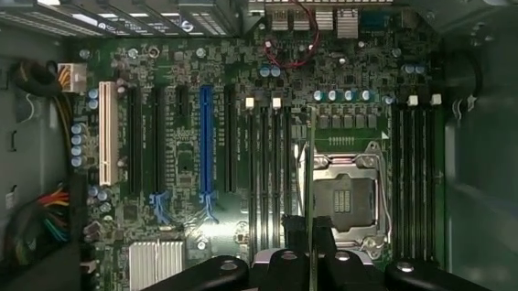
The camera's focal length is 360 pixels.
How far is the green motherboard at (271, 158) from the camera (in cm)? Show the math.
Real size ≈ 30.8 cm
Edges: (86, 174), (442, 145)
Apparent size = √((442 - 86)² + (174 - 145)²) = 357 px
Distance = focal length · real size / apparent size = 360 · 30.8 / 357 = 31.1 cm
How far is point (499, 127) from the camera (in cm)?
23.8
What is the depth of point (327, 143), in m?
0.314
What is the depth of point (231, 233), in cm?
31.0
